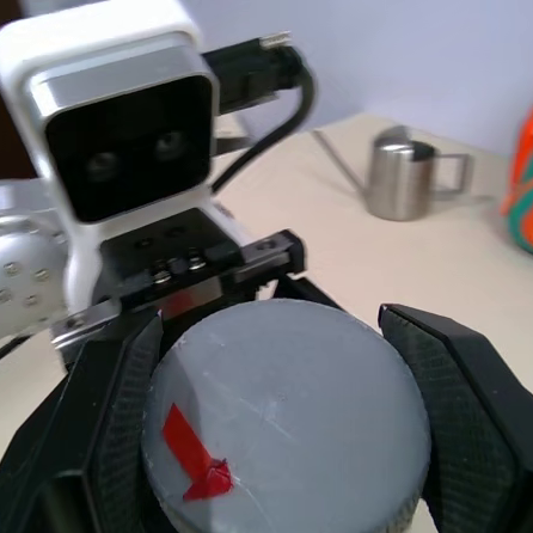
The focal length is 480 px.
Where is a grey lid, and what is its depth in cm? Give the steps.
Pixel: (292, 391)
Edge pixels: (146, 410), (429, 445)
Size in the image = sqrt((429 - 146)^2 + (445 - 410)^2) = 285 px
Actual size ≈ 4.8 cm
Distance from the camera = focal length * actual size / size in the image = 480 * 4.8 / 285 = 8.1 cm
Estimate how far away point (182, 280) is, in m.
0.135
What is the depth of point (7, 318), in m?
0.201
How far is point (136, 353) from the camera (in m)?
0.081
